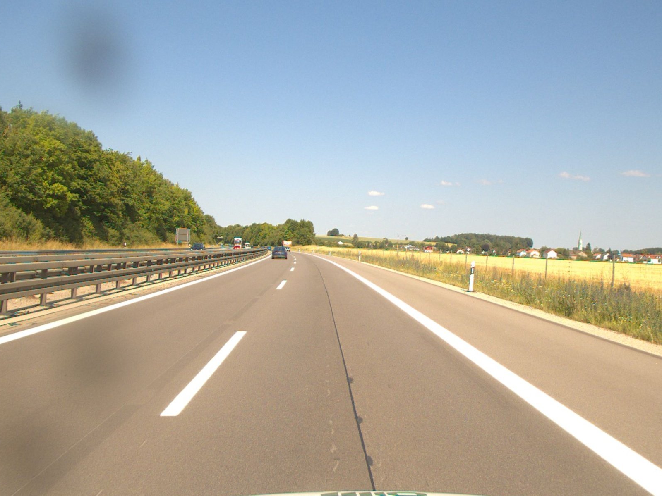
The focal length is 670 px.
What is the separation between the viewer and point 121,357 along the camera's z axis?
9.06 meters

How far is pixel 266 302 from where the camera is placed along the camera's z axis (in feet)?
58.9

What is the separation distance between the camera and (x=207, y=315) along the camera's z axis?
570 inches

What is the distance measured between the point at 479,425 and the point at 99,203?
7745cm

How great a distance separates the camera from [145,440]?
5.23 m

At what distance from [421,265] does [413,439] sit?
37.8 meters

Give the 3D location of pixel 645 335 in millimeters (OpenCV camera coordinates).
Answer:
(5813, 1544, 12303)

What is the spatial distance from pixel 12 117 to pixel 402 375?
2575 inches

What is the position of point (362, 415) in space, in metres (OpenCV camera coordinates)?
(0.29, 1.45, 6.09)

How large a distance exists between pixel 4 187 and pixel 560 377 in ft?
192

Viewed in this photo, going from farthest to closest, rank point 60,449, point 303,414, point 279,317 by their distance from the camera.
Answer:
point 279,317 → point 303,414 → point 60,449

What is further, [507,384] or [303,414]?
[507,384]

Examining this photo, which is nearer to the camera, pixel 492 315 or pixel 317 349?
pixel 317 349

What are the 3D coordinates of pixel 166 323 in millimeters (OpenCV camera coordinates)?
(-3176, 1404, 12967)

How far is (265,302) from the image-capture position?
17.9 meters

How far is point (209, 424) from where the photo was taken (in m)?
5.77

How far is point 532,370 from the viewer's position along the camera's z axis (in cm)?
828

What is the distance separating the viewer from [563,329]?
41.2ft

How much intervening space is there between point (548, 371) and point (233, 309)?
29.5 ft

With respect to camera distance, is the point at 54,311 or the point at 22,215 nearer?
the point at 54,311

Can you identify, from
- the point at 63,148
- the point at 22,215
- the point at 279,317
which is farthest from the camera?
the point at 63,148

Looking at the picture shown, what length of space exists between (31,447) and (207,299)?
1340 centimetres

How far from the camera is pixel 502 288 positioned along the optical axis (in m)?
24.3
